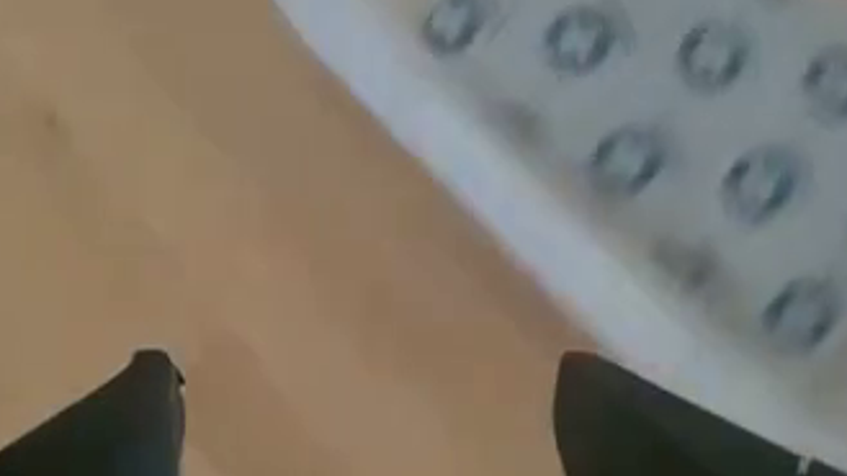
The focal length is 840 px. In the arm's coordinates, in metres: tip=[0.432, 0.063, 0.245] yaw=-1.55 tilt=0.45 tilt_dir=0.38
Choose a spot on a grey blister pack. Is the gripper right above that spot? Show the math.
Grey blister pack: at (693, 93)
Going straight down, the gripper lands at: (429, 325)
Error right in the picture ~ 0.096 m
Error up in the picture ~ 0.086 m
Picture right, in the arm's axes = (cos(yaw), sin(yaw)) = (cos(-1.55), sin(-1.55)) = (0.021, -1.000)
Picture up, in the arm's axes = (-sin(yaw), cos(yaw)) = (1.000, 0.021)
Move = error right * picture right + error up * picture up = 0.096 * (0.021, -1.000) + 0.086 * (1.000, 0.021) = (0.088, -0.094) m
New position = tip + move = (0.432, 0.063) + (0.088, -0.094) = (0.520, -0.031) m
Distance to move = sqrt(0.088**2 + (-0.094)**2) = 0.129 m
Lined up (within 0.02 m)? 0.129 >= 0.02, so no
